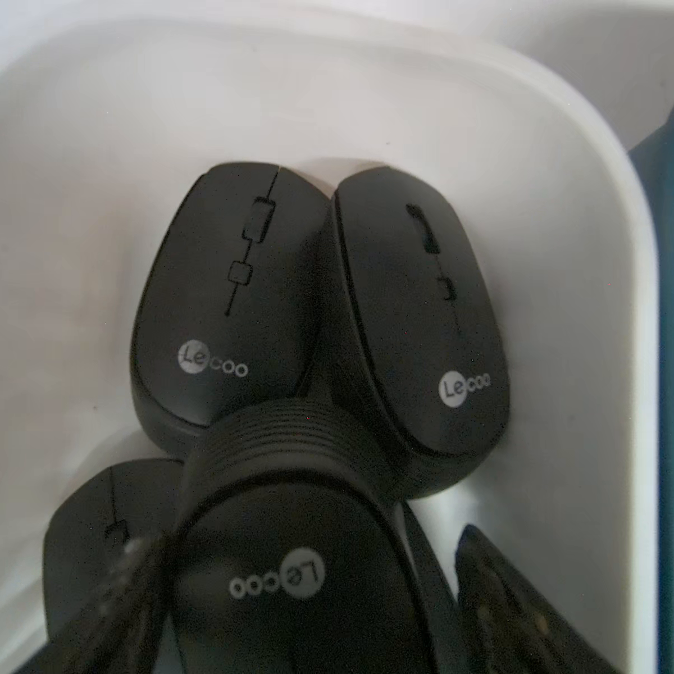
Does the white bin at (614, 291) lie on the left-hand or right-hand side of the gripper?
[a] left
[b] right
[b] right
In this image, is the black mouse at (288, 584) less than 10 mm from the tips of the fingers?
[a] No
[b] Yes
[a] No
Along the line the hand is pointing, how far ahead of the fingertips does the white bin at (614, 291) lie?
20 mm
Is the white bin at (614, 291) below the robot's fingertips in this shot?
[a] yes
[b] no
[b] no
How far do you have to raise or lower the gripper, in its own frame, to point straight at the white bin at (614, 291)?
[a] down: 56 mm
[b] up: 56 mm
[b] up: 56 mm
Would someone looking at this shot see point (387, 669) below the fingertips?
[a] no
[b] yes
[b] yes
